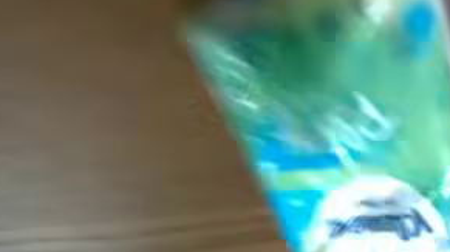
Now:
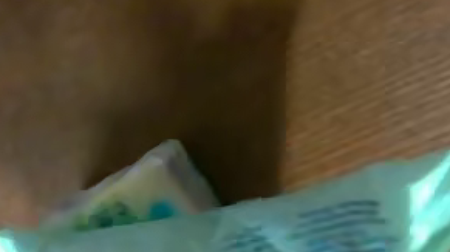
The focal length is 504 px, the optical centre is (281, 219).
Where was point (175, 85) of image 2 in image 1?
out of view
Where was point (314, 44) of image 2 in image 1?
out of view
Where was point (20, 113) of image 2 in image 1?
out of view
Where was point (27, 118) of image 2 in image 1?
out of view
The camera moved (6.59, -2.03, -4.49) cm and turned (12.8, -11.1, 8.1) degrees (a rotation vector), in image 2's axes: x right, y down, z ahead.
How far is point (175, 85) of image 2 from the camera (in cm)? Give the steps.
In image 1: out of view, so can't triangulate
Estimated depth ~ 15.0 cm
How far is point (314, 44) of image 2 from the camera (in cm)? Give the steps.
In image 1: out of view, so can't triangulate
Estimated depth ~ 13.7 cm
